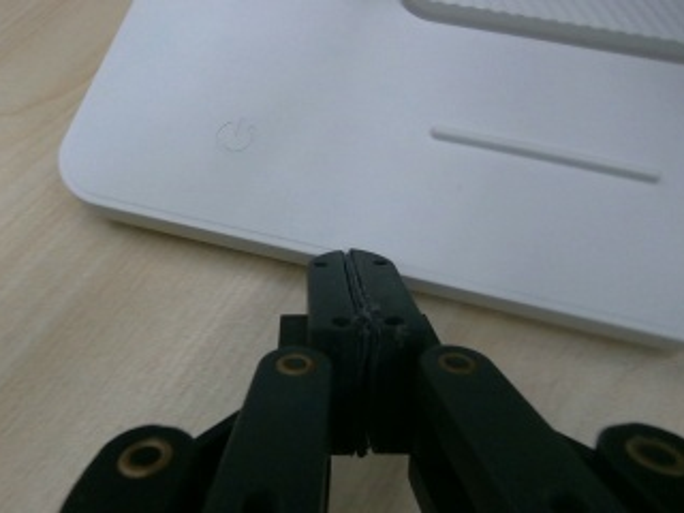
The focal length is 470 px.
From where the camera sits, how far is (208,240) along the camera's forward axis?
0.114 meters

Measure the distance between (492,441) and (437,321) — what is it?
56 millimetres

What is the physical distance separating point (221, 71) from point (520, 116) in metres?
0.082

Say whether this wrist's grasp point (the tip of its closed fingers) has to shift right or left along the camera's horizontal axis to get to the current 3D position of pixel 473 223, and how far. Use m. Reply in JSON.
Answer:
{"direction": "right", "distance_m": 0.030}

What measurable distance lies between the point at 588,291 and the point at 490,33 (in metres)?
0.078

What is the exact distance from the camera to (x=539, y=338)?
115 mm

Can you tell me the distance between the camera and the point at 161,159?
0.115m

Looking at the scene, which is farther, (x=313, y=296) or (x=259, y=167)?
(x=259, y=167)

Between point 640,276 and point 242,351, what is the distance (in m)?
0.095

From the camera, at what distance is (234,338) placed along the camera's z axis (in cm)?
11.1

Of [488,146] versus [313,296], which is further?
[488,146]

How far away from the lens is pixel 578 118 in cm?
12.7

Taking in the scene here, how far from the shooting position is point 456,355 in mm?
74

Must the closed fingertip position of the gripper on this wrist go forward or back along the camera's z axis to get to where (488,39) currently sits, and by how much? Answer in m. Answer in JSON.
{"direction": "forward", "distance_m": 0.021}

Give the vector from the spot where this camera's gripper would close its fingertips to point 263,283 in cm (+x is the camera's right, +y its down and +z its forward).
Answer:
(-2.1, -0.1, 0.3)

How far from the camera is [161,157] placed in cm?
11.6

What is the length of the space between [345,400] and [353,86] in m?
0.086

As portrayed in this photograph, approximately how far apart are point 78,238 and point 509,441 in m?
0.112

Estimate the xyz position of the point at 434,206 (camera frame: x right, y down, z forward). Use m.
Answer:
(0.022, -0.012, 0.116)

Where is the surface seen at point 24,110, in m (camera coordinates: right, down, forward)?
(-0.096, -0.044, 0.133)

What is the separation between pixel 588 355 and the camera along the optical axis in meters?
0.115

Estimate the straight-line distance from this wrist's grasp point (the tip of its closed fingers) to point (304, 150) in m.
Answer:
0.037

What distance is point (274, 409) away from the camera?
0.061 m

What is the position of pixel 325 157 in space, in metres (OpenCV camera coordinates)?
(-0.004, -0.025, 0.118)

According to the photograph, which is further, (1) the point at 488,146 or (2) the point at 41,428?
(1) the point at 488,146
